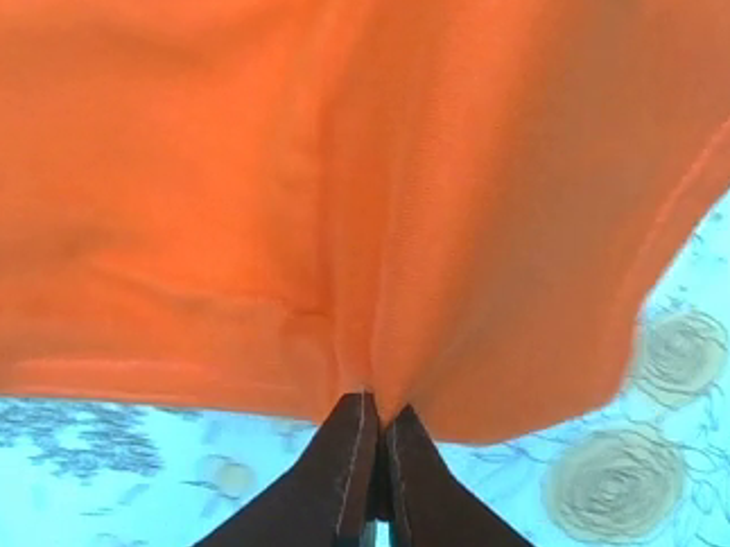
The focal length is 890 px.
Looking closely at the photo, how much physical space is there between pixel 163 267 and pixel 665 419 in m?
0.136

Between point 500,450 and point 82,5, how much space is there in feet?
0.494

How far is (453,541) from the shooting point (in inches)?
3.35

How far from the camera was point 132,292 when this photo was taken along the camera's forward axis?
21.7 centimetres

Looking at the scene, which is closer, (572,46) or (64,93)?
(572,46)

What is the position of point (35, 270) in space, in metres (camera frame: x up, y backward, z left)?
(0.001, -0.216, 0.080)

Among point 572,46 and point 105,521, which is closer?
point 572,46

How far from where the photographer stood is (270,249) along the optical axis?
214 millimetres

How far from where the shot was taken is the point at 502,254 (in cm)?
18.5

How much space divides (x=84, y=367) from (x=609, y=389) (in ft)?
0.433

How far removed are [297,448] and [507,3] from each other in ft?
0.427

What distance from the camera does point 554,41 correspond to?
0.171 metres

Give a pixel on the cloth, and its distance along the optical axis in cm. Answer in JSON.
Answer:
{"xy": [315, 100], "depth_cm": 20.2}

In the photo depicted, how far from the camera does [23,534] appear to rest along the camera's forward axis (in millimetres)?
250

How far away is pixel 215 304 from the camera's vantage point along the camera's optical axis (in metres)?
0.216

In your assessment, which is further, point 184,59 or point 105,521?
point 105,521

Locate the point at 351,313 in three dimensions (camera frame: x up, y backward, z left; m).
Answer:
(-0.009, -0.203, 0.003)

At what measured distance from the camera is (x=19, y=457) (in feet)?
0.792
